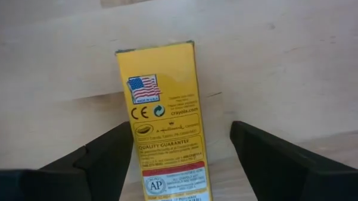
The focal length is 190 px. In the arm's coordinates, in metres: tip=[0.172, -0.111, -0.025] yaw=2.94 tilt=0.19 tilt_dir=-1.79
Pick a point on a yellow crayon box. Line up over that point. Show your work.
Yellow crayon box: pixel (166, 127)
Spot straight below the gripper: (186, 129)
Error right in the picture ≈ -0.010 m
Error up in the picture ≈ 0.006 m
Picture right, in the arm's axes = (cos(yaw), sin(yaw)) = (cos(2.94), sin(2.94)) = (-0.980, 0.200)
Picture up, in the arm's axes = (-sin(yaw), cos(yaw)) = (-0.200, -0.980)
Move = error right * picture right + error up * picture up = -0.010 * (-0.980, 0.200) + 0.006 * (-0.200, -0.980) = (0.009, -0.008) m
Goal = tip + move = (0.172, -0.111) + (0.009, -0.008) = (0.181, -0.119) m
Length of the move = sqrt(0.009^2 + (-0.008)^2) = 0.012 m
Lined up to begin with (within 0.02 m)? 0.012 < 0.02, so yes
